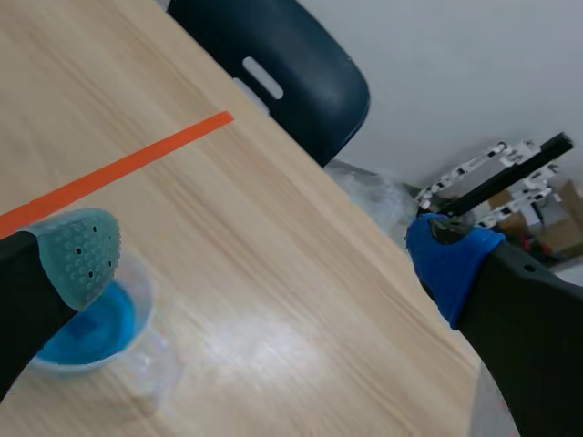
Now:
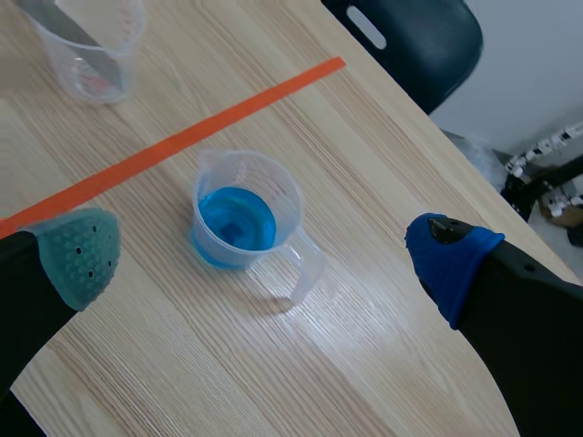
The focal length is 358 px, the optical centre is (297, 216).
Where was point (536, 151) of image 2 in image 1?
[439, 185]
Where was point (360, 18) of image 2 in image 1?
[256, 69]
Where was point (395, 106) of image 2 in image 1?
[287, 161]
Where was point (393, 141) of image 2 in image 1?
[283, 198]
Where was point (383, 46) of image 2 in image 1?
[279, 96]
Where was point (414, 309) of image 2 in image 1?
[306, 383]
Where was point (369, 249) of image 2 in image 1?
[255, 321]
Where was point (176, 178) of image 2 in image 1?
hidden
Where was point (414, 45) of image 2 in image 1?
[309, 97]
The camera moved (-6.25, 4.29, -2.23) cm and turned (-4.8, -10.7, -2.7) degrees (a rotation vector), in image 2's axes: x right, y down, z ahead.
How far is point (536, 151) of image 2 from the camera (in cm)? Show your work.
In image 1: (439, 185)
Lens distortion: small
Corrected for the turn = (439, 185) rotated by (4.8, 10.7, 2.7) degrees = (528, 159)
Shift in x = 528 - 536 = -8 px, too small to triangulate
Estimated depth ≈ 162.9 cm
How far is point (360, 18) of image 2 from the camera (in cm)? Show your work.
In image 1: (256, 69)
Lens distortion: small
Corrected for the turn = (256, 69) rotated by (4.8, 10.7, 2.7) degrees = (331, 33)
Shift in x = 331 - 360 = -29 px
Pixels from centre = 331 - 297 = 34 px
Depth = (focal length × move right - pixels from centre × move ahead) / shift = (358 × (-6.25) - 34 × (-2.23)) / (-29) = (-2237.5 - (-75.82)) / (-29) = -2161.68 / (-29) = 74.5 cm
